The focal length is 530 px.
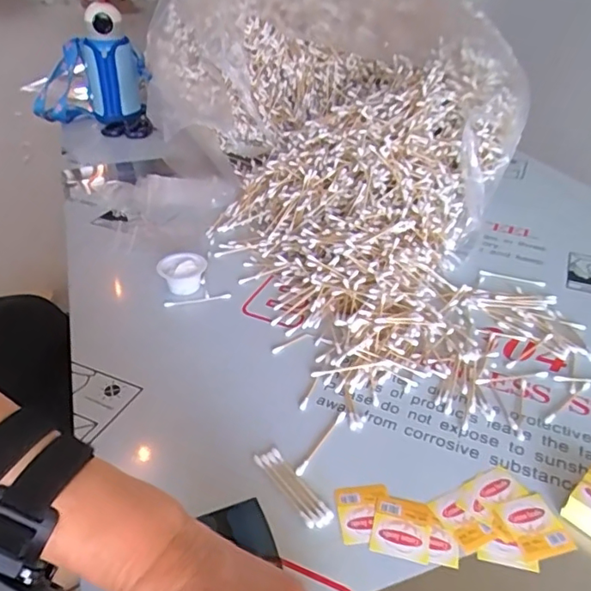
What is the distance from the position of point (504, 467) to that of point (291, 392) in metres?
0.186

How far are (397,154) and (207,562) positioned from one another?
1.647 feet

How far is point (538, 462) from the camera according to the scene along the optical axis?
1.375 ft

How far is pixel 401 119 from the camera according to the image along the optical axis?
0.636 meters

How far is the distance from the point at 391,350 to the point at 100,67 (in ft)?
2.754

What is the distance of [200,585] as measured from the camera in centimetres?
26.0

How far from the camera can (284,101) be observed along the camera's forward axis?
0.854 meters

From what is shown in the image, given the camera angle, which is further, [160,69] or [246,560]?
[160,69]

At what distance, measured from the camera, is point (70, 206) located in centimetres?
77.6

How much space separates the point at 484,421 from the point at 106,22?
0.967 meters

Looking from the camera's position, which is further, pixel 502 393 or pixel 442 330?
pixel 442 330

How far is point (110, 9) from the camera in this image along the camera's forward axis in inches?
39.22

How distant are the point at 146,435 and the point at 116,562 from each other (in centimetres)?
18.9

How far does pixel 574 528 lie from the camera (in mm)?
372

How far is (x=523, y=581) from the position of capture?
1.128 ft

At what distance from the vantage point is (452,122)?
2.110ft

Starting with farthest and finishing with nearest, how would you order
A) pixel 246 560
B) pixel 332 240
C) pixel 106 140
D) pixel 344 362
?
pixel 106 140 → pixel 332 240 → pixel 344 362 → pixel 246 560

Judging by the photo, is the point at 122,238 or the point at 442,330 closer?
the point at 442,330

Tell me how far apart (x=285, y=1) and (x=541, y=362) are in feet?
2.144

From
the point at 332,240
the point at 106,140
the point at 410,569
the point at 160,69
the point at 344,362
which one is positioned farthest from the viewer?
the point at 106,140

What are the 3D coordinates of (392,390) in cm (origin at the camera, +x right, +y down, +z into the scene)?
(8.8, 8.6, 48.0)

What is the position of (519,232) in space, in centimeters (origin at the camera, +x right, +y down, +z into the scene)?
(30.6, -8.6, 72.7)

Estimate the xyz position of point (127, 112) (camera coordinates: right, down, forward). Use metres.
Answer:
(-0.335, -0.364, 1.058)
